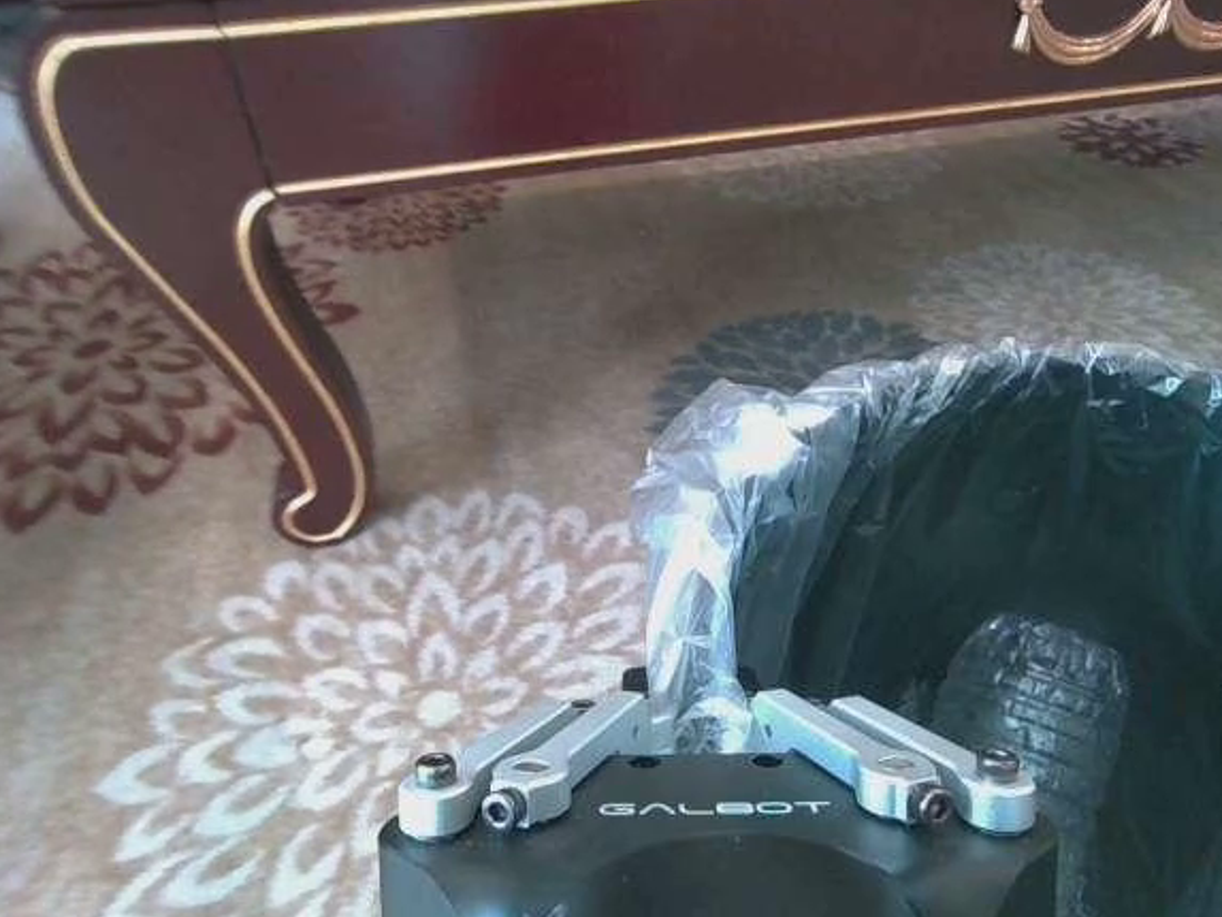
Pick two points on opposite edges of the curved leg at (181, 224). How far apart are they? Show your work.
Actual size ≈ 40.7 cm
Edges: (106, 27), (303, 543)
Size in the image = √((303 − 106)² + (543 − 27)²) = 552 px
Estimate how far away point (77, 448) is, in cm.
84.7
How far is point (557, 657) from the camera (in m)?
0.65
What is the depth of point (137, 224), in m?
0.53
